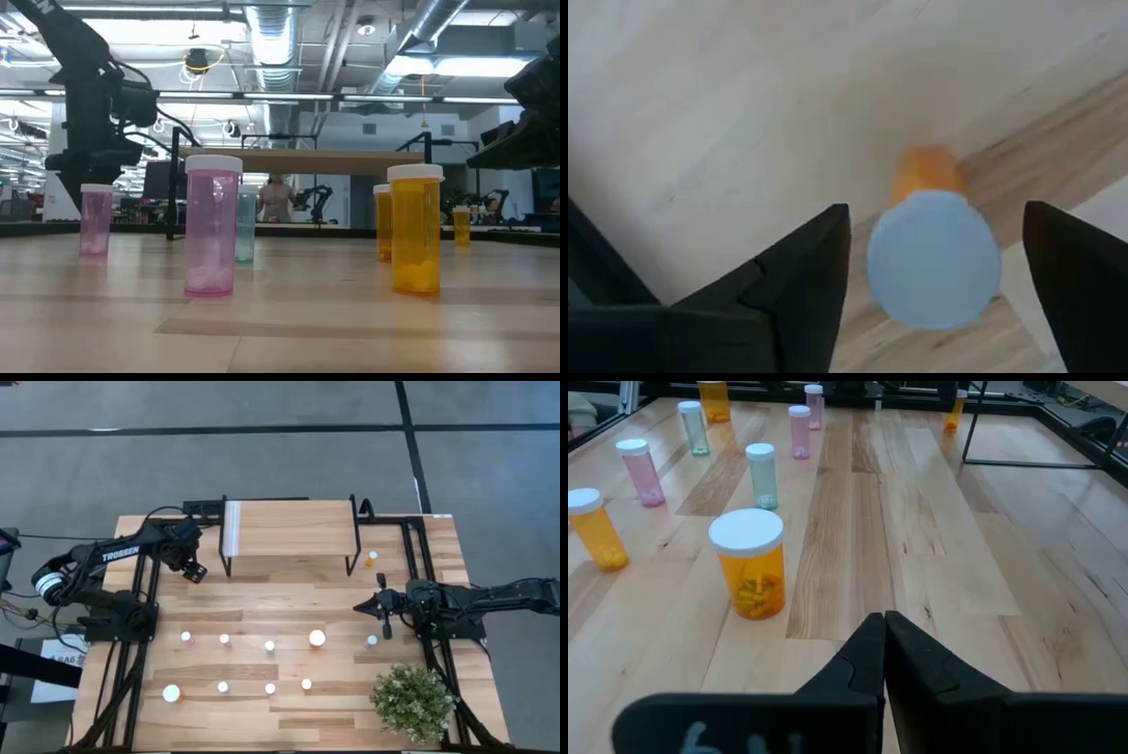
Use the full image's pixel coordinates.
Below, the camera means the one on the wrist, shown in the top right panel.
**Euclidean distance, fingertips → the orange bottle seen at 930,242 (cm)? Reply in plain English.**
The straight-line distance between the gripper tips and the orange bottle seen at 930,242 is 2.6 centimeters.

